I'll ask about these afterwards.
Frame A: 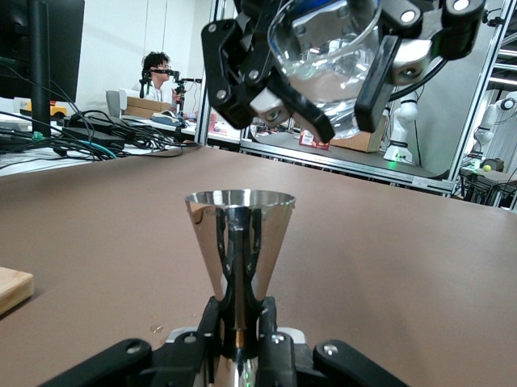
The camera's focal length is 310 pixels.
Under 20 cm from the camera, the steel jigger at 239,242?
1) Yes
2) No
1
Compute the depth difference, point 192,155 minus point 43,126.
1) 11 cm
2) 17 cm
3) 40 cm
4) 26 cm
4
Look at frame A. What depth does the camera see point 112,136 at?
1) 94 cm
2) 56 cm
1
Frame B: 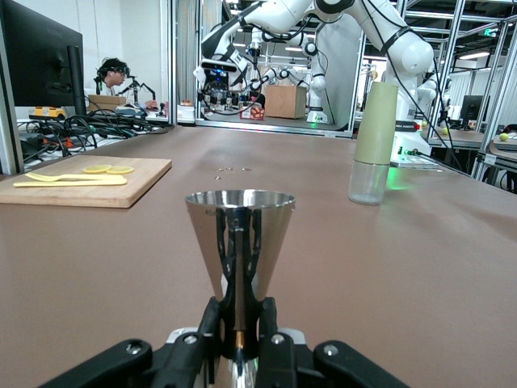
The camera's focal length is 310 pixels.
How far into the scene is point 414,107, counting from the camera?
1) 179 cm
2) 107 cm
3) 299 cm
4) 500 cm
2
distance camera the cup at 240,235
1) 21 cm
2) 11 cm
2
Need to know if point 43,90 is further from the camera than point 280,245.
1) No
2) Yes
2
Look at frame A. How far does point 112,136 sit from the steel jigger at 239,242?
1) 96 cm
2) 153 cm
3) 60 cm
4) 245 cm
1
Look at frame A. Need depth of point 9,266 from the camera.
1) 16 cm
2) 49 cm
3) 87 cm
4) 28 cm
4
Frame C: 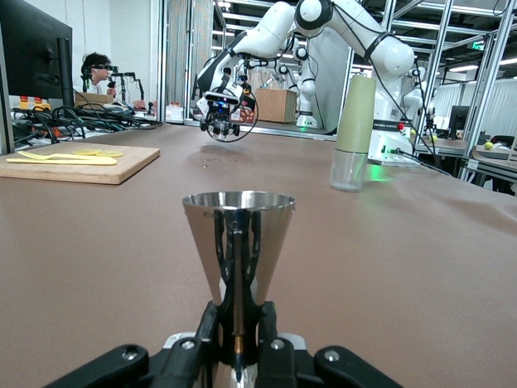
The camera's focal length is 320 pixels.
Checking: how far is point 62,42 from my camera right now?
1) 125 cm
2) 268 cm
1
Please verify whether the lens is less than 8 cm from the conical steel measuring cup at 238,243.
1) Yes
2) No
2
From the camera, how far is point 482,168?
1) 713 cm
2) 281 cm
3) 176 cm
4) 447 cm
3
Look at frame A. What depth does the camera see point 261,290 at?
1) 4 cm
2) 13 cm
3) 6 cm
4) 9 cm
2
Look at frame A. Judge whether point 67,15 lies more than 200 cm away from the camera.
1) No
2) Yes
1
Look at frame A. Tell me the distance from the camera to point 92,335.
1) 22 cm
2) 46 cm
1
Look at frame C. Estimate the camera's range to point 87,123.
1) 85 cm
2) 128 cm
2
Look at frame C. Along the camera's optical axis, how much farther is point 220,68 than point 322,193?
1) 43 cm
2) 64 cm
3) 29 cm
1
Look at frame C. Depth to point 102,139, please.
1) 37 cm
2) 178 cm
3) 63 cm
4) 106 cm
4
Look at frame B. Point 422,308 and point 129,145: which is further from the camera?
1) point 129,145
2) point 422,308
1
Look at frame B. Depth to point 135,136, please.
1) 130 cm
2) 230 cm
1
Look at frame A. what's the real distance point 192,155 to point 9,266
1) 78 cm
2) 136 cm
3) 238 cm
1
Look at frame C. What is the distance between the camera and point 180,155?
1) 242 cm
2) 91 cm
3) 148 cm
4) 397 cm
2
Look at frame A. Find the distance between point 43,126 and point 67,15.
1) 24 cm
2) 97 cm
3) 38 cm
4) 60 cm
3
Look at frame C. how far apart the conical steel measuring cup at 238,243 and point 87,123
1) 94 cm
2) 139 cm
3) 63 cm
2
